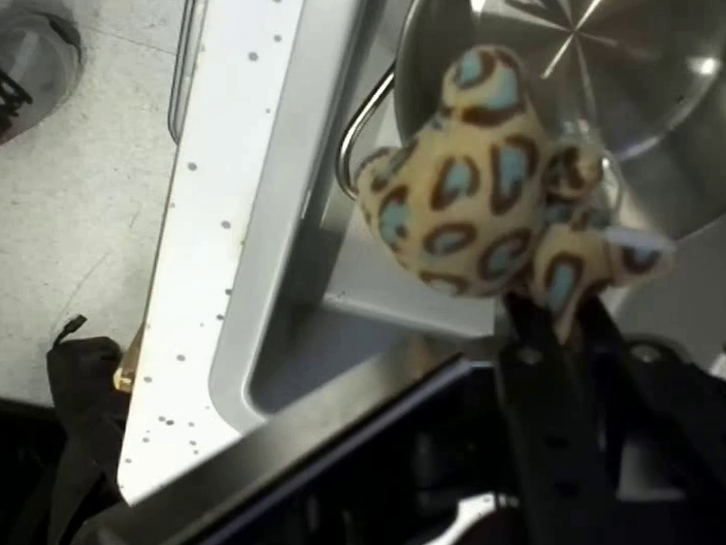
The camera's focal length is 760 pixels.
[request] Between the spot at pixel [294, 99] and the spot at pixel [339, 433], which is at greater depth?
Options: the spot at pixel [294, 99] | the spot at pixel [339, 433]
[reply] the spot at pixel [294, 99]
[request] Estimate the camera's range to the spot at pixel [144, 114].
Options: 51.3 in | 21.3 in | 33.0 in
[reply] 33.0 in
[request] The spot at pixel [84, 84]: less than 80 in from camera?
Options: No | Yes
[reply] Yes
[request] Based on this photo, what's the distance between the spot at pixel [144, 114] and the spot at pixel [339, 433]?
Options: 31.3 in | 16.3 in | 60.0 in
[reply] 31.3 in
